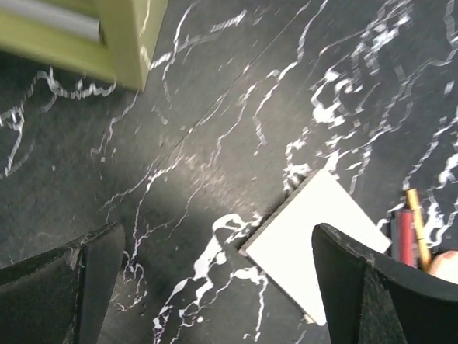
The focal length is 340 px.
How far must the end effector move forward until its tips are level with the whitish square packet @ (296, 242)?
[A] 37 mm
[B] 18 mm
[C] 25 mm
[A]
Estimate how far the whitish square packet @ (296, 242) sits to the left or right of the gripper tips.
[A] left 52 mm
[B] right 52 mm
[B]
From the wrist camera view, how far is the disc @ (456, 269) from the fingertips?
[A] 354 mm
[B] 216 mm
[B]
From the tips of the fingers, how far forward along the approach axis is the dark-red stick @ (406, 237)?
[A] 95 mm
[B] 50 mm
[B]
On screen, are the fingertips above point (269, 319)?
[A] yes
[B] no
[A]
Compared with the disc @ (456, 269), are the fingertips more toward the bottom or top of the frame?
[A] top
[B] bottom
[A]
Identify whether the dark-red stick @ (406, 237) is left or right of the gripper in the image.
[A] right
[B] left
[A]
